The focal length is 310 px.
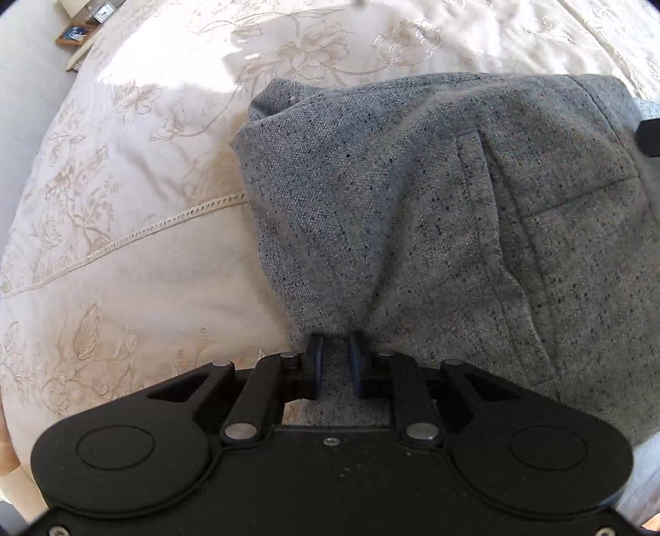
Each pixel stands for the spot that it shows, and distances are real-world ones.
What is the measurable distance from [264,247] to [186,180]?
0.380ft

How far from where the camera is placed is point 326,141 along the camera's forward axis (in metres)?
0.143

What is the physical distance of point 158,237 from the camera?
0.212 metres

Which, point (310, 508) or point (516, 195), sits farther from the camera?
point (516, 195)

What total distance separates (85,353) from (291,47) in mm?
339

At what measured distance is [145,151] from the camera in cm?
24.0

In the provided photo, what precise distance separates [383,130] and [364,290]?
7.7cm

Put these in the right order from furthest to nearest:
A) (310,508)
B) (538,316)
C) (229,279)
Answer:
(229,279) → (538,316) → (310,508)

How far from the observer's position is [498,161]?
126 millimetres

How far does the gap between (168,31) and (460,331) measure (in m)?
0.504

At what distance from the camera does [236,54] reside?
23.9 cm

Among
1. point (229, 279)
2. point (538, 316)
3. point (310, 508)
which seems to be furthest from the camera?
point (229, 279)

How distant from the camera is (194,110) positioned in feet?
0.757

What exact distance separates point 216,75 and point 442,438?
31.8cm

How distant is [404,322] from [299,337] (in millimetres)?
49

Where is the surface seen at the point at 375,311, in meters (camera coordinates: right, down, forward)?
(0.019, 0.018, 0.138)

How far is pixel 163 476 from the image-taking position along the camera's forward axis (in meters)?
0.042

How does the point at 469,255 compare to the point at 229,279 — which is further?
the point at 229,279

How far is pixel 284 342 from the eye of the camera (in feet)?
0.548

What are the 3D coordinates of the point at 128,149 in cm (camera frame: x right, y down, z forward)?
(-21.1, -12.6, 25.1)

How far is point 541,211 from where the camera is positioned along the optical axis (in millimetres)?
122

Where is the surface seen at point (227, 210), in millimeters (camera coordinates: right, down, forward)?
(-71, -41, 198)

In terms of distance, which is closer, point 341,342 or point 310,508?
point 310,508
